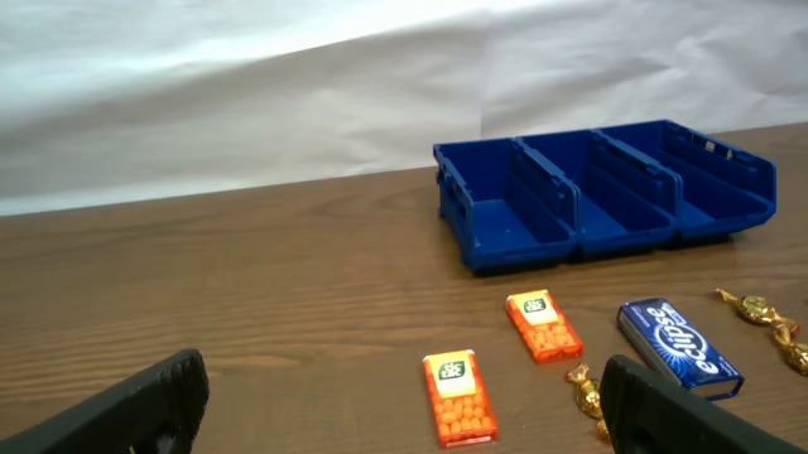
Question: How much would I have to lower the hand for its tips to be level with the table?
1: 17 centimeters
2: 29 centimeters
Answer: 1

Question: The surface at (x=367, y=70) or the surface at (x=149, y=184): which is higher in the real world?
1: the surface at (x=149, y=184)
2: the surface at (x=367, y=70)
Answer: 2

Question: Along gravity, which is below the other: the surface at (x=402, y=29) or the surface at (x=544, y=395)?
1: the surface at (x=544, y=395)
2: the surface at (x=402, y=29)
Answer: 1

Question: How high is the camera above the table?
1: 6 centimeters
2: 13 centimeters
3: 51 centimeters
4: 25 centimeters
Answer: 4

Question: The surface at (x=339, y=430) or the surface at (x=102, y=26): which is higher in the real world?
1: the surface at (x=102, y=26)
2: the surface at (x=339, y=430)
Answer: 1

